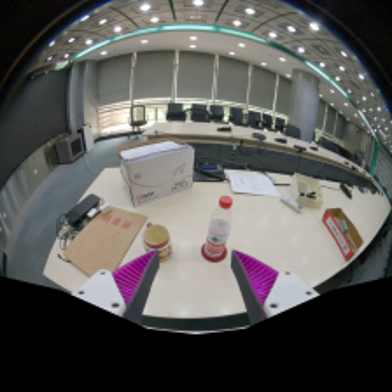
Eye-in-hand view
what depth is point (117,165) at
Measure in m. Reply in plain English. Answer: Its depth is about 2.64 meters.
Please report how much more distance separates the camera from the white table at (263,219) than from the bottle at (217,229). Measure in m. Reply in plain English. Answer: Roughly 0.25 meters farther from the camera.
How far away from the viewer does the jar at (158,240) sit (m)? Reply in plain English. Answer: Roughly 0.41 meters.
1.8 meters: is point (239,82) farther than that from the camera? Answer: yes
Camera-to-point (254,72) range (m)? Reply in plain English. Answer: 4.04 meters from the camera.
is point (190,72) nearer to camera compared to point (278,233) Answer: no
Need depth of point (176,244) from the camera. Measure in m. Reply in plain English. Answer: About 0.52 meters from the camera.
